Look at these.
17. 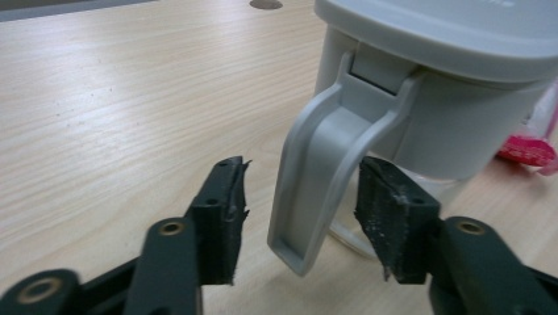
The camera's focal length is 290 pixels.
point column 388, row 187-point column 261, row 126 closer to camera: Point column 388, row 187
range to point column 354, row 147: 7.8 cm
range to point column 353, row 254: 14.9 cm
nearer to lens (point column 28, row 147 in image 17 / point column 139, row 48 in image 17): Point column 28, row 147 in image 17
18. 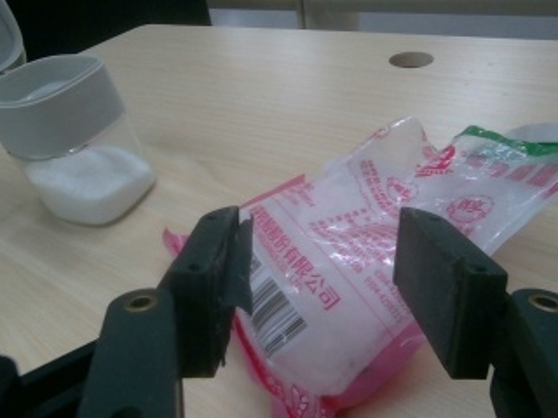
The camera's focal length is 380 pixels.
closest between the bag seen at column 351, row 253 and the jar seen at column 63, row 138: The bag
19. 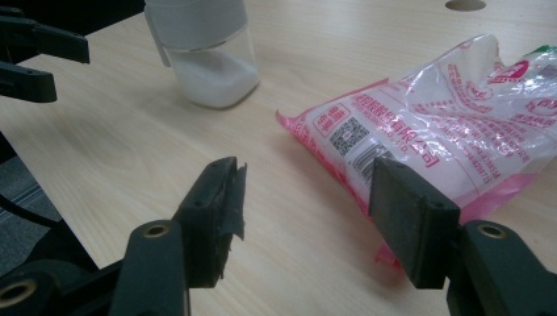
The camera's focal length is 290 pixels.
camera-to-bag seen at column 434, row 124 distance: 15.5 cm
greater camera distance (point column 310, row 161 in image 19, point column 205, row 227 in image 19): Point column 310, row 161 in image 19
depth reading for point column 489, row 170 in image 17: 20.2 cm
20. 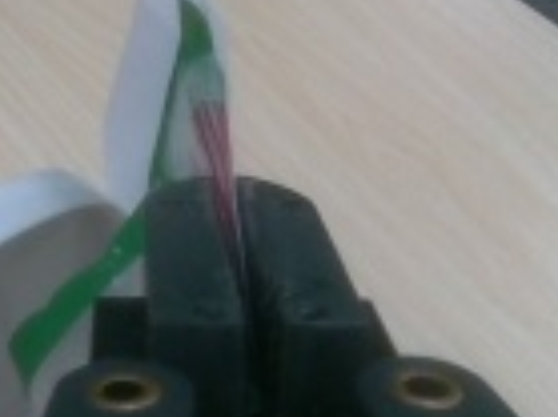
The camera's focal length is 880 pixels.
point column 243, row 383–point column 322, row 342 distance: 0.8 cm
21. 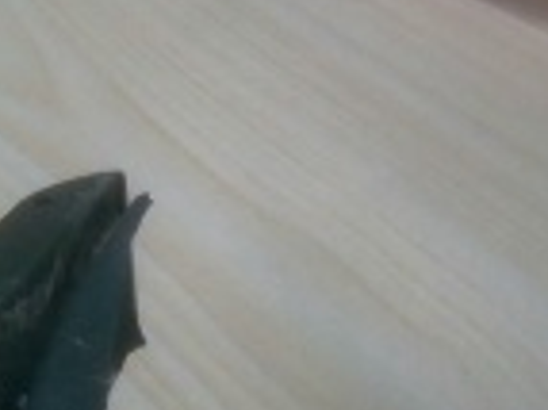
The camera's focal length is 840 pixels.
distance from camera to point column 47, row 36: 19.7 cm
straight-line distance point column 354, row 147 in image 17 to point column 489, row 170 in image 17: 18.0 cm
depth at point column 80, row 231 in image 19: 21.6 cm
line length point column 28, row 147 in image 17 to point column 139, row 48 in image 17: 15.7 cm
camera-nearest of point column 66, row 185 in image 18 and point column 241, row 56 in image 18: Point column 66, row 185 in image 18
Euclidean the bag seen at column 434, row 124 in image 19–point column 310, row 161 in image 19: 9.8 cm
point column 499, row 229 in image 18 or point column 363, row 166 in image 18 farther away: Point column 363, row 166 in image 18
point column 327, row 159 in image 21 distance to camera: 16.3 cm
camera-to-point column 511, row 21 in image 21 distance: 17.4 cm
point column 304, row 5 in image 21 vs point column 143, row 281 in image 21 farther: Point column 304, row 5 in image 21
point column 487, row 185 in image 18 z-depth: 18.6 cm
